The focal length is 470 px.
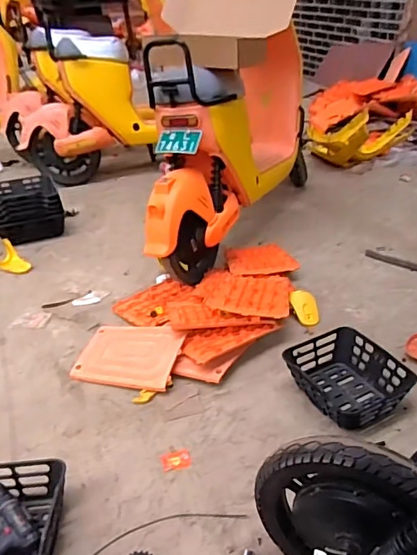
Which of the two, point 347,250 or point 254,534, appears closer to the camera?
point 254,534

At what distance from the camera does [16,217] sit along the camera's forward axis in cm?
239.9

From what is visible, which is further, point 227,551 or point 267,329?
point 267,329

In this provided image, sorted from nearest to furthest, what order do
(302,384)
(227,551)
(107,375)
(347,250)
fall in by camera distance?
(227,551)
(302,384)
(107,375)
(347,250)

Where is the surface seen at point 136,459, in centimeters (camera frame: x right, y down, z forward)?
(-19.1, 47.8, 119.6)

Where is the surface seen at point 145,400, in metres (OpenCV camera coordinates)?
(-0.184, 0.365, 1.373)

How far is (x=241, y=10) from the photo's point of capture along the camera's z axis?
2.099 m

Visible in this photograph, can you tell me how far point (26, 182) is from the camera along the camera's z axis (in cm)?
256.9

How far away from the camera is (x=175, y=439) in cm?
124.0

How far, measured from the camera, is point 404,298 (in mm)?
1757

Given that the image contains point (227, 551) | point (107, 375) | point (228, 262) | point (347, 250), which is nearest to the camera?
point (227, 551)

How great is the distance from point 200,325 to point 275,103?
1.372 meters

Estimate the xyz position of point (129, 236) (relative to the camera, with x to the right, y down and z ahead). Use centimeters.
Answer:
(-37.5, -17.9, 244.9)

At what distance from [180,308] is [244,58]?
1352 mm

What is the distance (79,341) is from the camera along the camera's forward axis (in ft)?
5.437

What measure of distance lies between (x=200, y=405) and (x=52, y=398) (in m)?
0.451

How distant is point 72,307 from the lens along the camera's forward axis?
6.167 feet

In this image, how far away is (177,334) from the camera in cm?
156.5

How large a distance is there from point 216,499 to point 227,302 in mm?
713

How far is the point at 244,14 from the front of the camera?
2096 mm

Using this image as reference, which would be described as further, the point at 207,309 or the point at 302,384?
the point at 207,309

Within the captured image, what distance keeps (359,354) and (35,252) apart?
1.586 meters

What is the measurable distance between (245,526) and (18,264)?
5.390 feet
